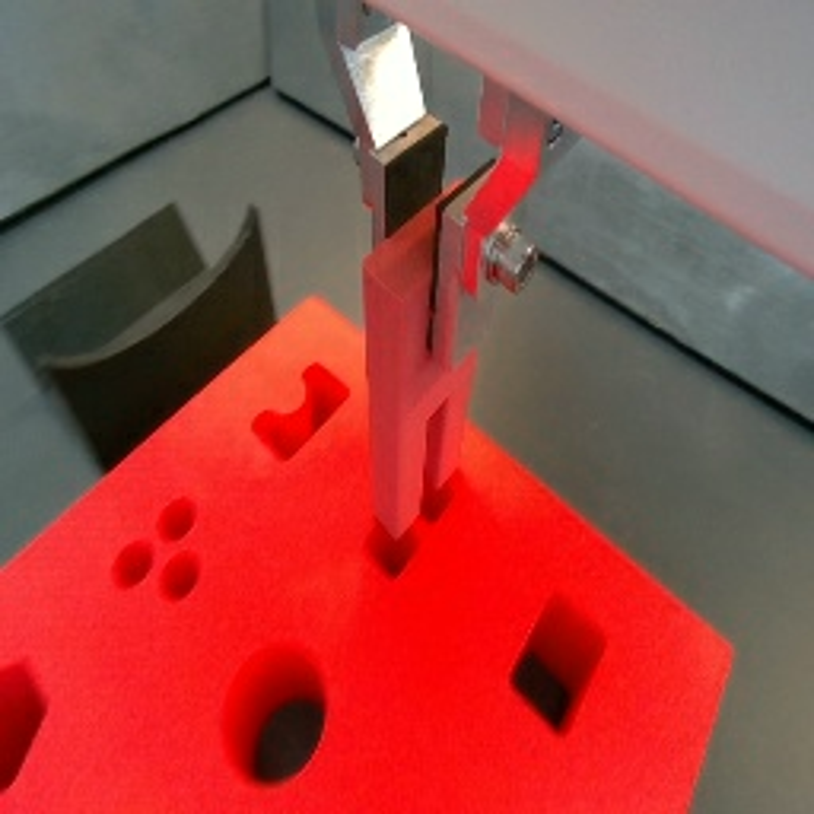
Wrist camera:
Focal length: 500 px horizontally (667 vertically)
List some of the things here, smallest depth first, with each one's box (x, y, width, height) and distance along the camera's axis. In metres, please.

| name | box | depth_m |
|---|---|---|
| red shape sorter board | [0, 302, 731, 512] | 0.183 |
| dark grey curved part | [41, 210, 232, 257] | 0.245 |

